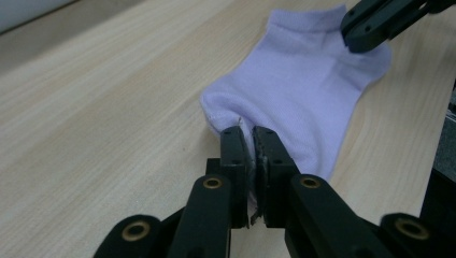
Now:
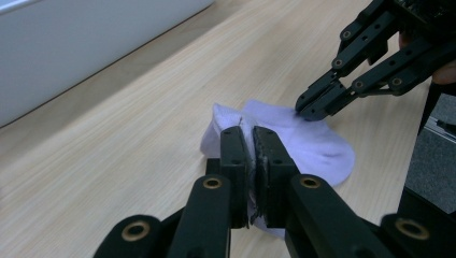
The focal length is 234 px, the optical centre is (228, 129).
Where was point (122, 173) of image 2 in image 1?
[106, 110]
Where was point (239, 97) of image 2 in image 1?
[248, 35]
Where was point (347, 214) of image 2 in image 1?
on the gripper
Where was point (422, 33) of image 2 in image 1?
out of view
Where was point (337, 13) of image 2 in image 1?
out of view
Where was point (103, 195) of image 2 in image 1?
[83, 133]
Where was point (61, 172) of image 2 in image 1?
[31, 106]
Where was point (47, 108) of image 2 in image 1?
[15, 34]
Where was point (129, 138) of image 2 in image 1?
[116, 72]
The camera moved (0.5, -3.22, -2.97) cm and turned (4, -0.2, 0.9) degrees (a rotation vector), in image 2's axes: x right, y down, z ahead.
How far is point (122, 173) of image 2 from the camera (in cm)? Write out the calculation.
Match in image 1: (106, 110)
Lens distortion: small
Corrected for the turn = (106, 110) rotated by (-4, 0.2, -0.9) degrees = (107, 128)
Shift in y = 128 - 173 = -45 px
Pixels from centre = 128 - 129 = -1 px
Depth = (focal length * move down - pixels from centre * move ahead) / shift = (234 * (-3.22) - (-1) * (-2.97)) / (-45) = (-753.48 - 2.97) / (-45) = -756.45 / (-45) = 16.8 cm
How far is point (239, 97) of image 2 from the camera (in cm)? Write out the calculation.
Match in image 1: (248, 35)
Lens distortion: small
Corrected for the turn = (248, 35) rotated by (-4, 0.2, -0.9) degrees = (247, 53)
Shift in y = 53 - 97 = -44 px
Pixels from centre = 53 - 129 = -76 px
Depth = (focal length * move down - pixels from centre * move ahead) / shift = (234 * (-3.22) - (-76) * (-2.97)) / (-44) = (-753.48 - 225.72) / (-44) = -979.2 / (-44) = 22.3 cm
